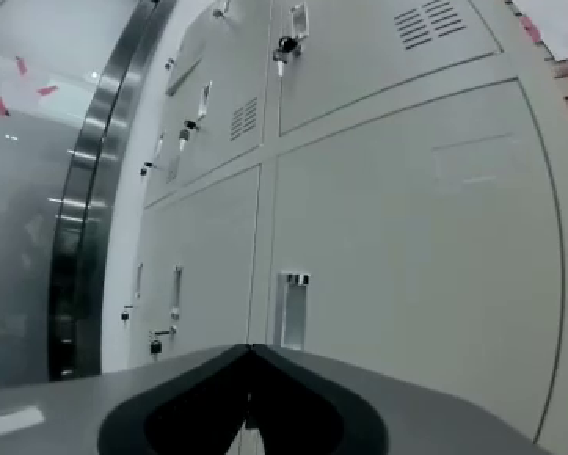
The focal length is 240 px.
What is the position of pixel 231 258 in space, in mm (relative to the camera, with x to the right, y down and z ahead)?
(-74, 43, 328)

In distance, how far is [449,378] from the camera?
13.5cm

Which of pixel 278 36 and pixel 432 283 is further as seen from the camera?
pixel 278 36

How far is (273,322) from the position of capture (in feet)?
0.83

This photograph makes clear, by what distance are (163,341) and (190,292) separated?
164 millimetres

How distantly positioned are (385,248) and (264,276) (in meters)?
0.14

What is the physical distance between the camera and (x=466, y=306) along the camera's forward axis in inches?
5.56

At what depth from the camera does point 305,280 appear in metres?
0.24

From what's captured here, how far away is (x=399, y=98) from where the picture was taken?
0.657 feet

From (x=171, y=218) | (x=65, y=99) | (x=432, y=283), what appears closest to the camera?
(x=432, y=283)

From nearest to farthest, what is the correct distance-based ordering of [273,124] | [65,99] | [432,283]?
[432,283] → [273,124] → [65,99]

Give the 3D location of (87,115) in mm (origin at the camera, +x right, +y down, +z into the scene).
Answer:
(-774, -465, 716)

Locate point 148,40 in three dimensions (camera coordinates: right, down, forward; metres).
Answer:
(-0.558, -0.820, 0.771)

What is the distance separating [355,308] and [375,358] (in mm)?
45

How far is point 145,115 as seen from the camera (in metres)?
0.74

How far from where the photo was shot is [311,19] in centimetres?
30.7

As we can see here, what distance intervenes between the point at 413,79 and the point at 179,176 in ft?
1.61

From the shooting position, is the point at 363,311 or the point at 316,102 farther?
the point at 316,102

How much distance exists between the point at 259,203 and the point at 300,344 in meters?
0.18

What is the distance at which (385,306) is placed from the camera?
180 mm

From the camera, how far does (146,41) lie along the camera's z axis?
0.77m

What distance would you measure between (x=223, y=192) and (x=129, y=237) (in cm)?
48.9

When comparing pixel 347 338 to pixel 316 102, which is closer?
pixel 347 338
